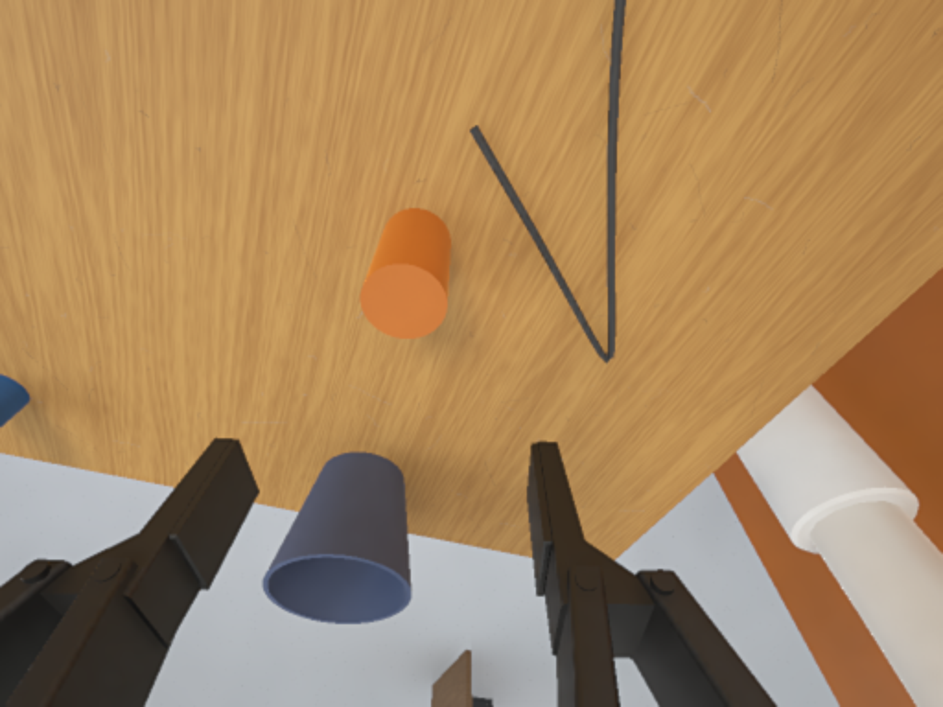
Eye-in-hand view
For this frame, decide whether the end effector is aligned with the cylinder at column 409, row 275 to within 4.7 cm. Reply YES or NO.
YES
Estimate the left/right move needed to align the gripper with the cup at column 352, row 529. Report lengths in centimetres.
left by 4.7 cm
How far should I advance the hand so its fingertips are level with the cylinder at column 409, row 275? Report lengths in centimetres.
6.6 cm
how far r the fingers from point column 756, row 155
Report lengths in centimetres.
20.9 cm
